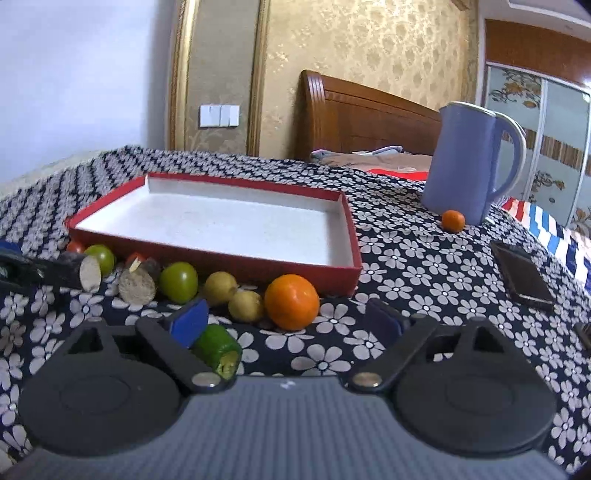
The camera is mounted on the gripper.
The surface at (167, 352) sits 0.06 m from the camera.
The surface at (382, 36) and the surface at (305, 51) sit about 0.66 m from each other.
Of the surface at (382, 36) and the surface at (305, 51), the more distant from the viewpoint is the surface at (382, 36).
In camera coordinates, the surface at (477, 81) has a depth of 2.10 m.
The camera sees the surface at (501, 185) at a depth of 0.41 m.
